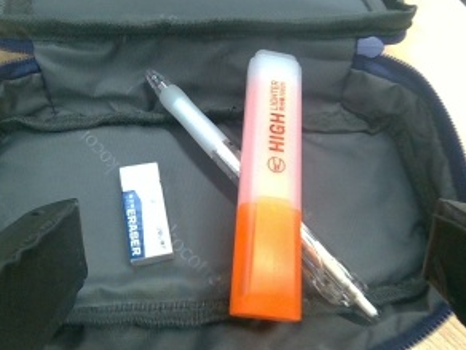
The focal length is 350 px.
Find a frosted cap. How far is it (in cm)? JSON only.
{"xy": [270, 190], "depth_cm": 13.2}
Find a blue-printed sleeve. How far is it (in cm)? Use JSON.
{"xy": [146, 213], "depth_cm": 14.6}
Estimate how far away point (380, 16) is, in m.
0.163
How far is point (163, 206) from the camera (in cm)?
14.7
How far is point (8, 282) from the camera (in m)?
0.060
